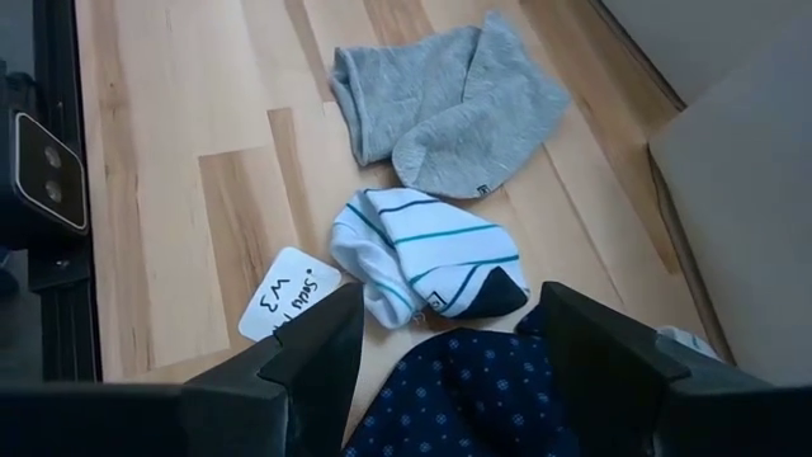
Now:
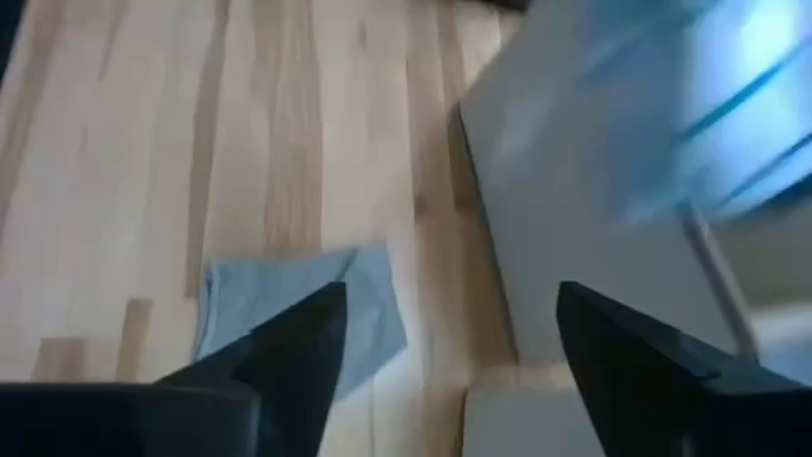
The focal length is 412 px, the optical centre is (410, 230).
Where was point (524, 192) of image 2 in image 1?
out of view
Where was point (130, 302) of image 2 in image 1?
[269, 112]
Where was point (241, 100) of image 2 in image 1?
out of view
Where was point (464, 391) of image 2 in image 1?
[646, 146]
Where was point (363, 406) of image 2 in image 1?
[548, 173]
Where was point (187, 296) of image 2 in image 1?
[324, 101]
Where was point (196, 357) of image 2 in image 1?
[357, 150]
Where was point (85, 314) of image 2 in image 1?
[230, 128]
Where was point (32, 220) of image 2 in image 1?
[144, 54]
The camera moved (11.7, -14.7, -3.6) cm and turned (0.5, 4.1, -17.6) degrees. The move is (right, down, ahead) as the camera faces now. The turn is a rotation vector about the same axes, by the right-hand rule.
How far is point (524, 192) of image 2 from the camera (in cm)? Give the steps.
In image 1: out of view, so can't triangulate
Depth ≈ 35.8 cm
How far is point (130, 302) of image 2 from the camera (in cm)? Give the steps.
In image 1: (269, 112)
Lens distortion: small
Without the rotation = (269, 112) rotated by (-0.5, -4.1, 17.6) degrees = (279, 71)
Parallax in y = 71 − 302 = -231 px
Pixels from centre = 71 − 230 = -159 px
Depth = (focal length × move down − pixels from centre × move ahead) ÷ parallax = (412 × (-14.7) − (-159) × (-3.6)) ÷ (-231) = (-6056.4 − 572.4) ÷ (-231) = -6628.8 ÷ (-231) = 28.7 cm
